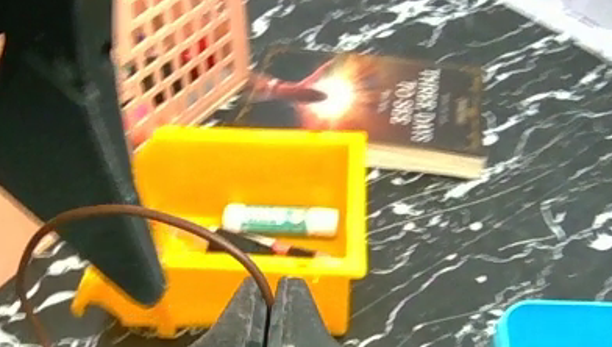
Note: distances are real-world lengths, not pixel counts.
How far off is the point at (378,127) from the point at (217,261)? Approx. 0.23m
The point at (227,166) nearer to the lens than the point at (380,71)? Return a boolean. True
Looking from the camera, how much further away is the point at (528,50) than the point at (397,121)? Approx. 0.10m
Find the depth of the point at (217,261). Approx. 0.38m
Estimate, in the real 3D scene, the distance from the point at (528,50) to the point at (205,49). Approx. 0.32m
